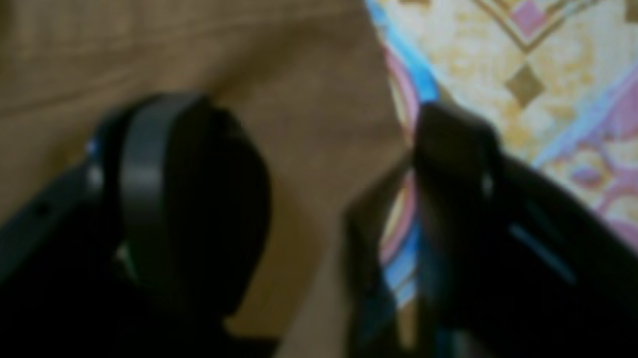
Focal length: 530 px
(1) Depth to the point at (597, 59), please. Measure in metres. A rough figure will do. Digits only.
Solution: 0.12
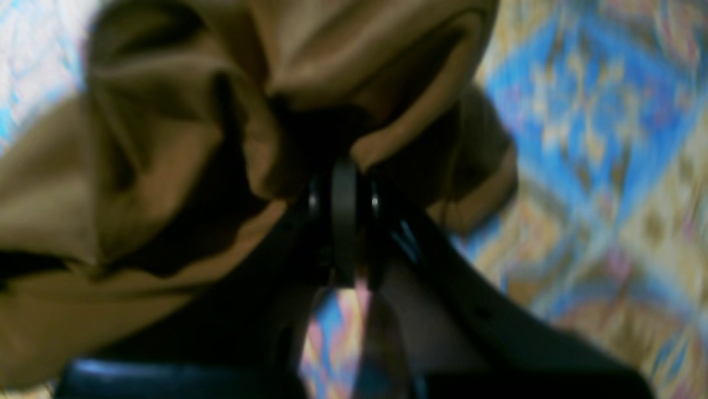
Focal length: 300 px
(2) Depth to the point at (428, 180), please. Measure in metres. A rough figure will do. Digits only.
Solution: 0.14
